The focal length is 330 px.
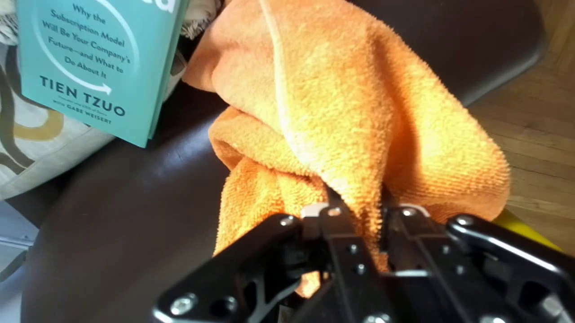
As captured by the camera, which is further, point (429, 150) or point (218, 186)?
point (218, 186)

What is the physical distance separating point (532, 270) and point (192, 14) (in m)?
0.36

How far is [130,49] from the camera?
13.84 inches

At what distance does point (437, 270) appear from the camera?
88 mm

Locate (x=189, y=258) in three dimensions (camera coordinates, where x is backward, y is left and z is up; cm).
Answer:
(-44.1, 13.3, -12.9)

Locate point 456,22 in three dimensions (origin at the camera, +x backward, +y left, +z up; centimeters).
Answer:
(-35.9, -18.1, 15.3)

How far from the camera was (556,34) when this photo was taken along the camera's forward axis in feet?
3.60

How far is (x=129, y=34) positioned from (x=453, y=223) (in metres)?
0.35

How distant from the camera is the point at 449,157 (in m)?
0.16

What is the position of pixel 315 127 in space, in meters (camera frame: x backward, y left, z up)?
(-0.155, -0.012, 0.017)

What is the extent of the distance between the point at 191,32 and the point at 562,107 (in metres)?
1.34

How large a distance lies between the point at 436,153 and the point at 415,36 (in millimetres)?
254

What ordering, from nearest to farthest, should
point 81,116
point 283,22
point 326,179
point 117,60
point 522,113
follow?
point 326,179
point 283,22
point 117,60
point 81,116
point 522,113

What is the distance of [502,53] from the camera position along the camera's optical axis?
364 mm

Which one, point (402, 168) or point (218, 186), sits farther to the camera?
point (218, 186)

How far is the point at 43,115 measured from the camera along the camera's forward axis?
442mm

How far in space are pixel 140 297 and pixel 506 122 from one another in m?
1.27

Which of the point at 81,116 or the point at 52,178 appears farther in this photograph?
the point at 52,178

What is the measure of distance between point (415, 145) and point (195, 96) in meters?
0.33

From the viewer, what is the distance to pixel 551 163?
1227 mm

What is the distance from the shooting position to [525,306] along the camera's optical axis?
0.10 m

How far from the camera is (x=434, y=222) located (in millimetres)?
122

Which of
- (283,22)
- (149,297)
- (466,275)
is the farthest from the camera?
(149,297)
